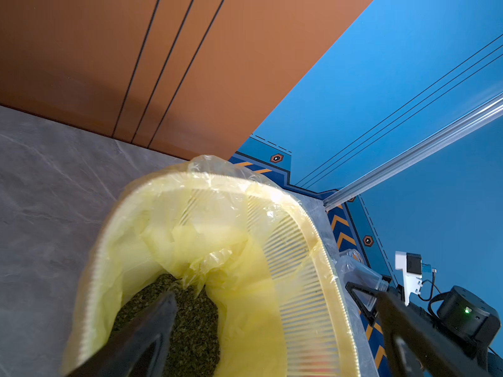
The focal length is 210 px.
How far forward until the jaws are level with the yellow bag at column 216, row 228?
17.5 cm
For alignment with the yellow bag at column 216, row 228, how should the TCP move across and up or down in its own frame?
Left: 8.6 cm, down: 9.6 cm
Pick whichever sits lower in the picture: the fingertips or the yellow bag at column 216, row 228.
The fingertips
